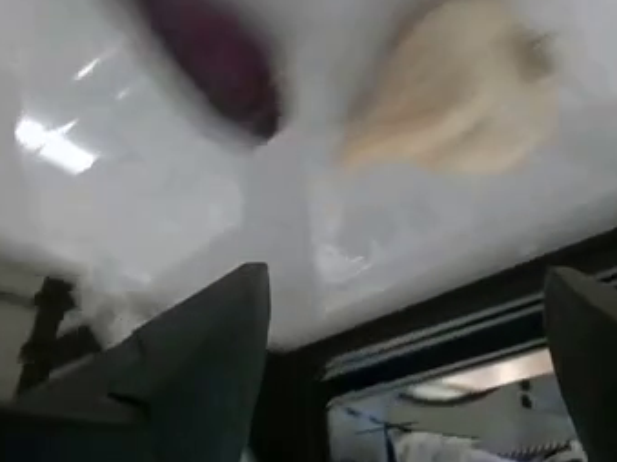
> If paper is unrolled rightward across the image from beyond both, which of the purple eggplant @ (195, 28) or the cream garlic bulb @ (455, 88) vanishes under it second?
The cream garlic bulb
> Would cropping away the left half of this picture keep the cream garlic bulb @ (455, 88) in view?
Yes
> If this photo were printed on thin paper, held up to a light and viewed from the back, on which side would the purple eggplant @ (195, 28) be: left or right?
Right
